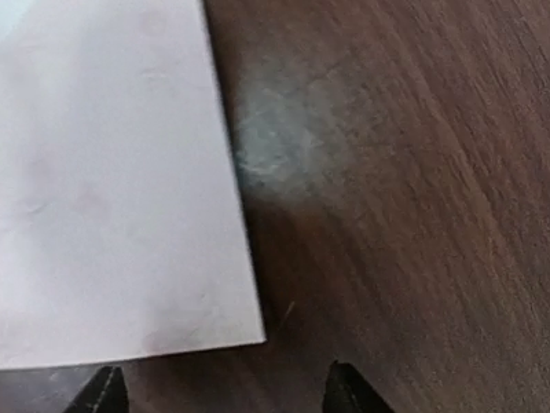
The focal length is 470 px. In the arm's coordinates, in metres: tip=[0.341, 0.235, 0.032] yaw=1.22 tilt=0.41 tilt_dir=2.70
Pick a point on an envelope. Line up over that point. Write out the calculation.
Envelope: pixel (6, 192)
Where the gripper would land: (223, 353)
Gap right in the image ~ -0.053 m
Gap up in the image ~ 0.042 m
Image right, in the arm's axes = (cos(yaw), sin(yaw)) = (cos(1.22), sin(1.22)) = (0.344, 0.939)
Image up, in the arm's axes = (-sin(yaw), cos(yaw)) = (-0.939, 0.344)
Move = gap right * image right + gap up * image up = -0.053 * (0.344, 0.939) + 0.042 * (-0.939, 0.344) = (-0.058, -0.035) m
New position = tip + move = (0.341, 0.235) + (-0.058, -0.035) = (0.283, 0.200) m
Length of the move = sqrt((-0.058)**2 + (-0.035)**2) = 0.068 m
Already lined up (within 0.02 m)? 0.068 >= 0.02, so no
